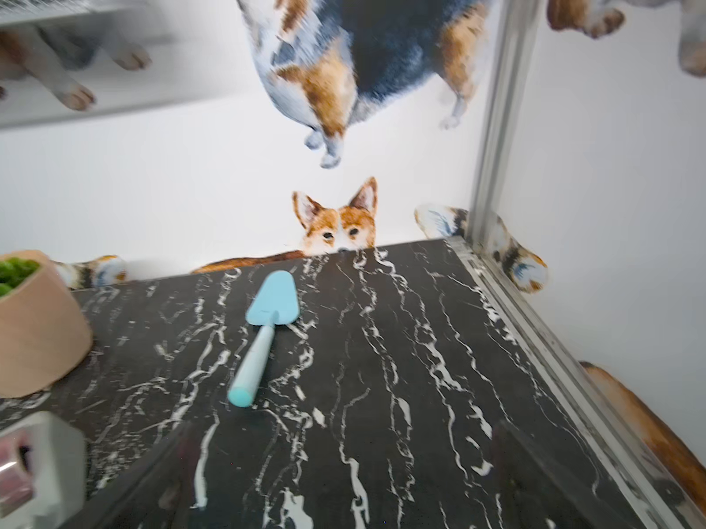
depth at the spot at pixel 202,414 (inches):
12.3
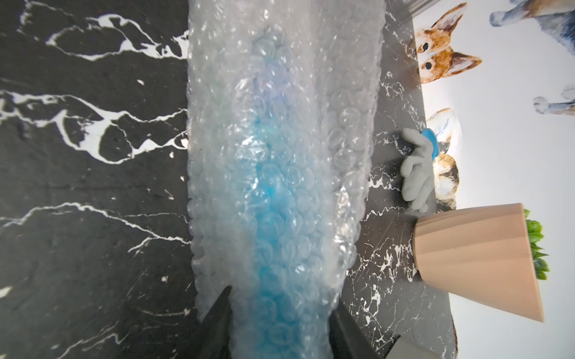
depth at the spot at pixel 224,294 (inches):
3.2
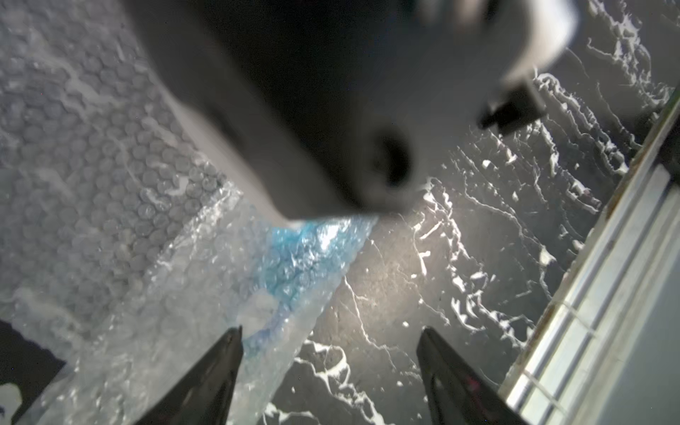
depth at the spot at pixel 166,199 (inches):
6.6
